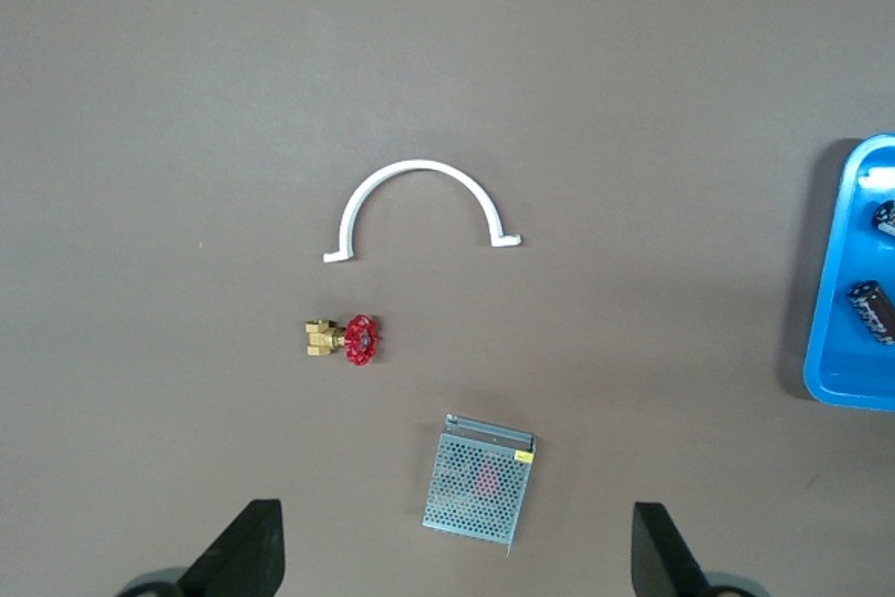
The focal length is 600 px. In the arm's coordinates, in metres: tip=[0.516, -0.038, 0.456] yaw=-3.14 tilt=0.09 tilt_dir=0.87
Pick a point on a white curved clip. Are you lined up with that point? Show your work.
White curved clip: at (497, 239)
Spot straight below the gripper: (509, 302)
Offset right in the picture ≈ -0.010 m
Offset up in the picture ≈ 0.067 m
Picture right, in the arm's axes = (cos(yaw), sin(yaw)) = (cos(-3.14), sin(-3.14)) = (-1.000, -0.002)
Picture up, in the arm's axes = (-sin(yaw), cos(yaw)) = (0.002, -1.000)
Move = offset right * picture right + offset up * picture up = -0.010 * (-1.000, -0.002) + 0.067 * (0.002, -1.000) = (0.010, -0.067) m
Goal = tip + move = (0.516, -0.038) + (0.010, -0.067) = (0.526, -0.105) m
Distance to move = sqrt(0.010^2 + (-0.067)^2) = 0.068 m
Lined up (within 0.02 m)? 0.068 >= 0.02, so no
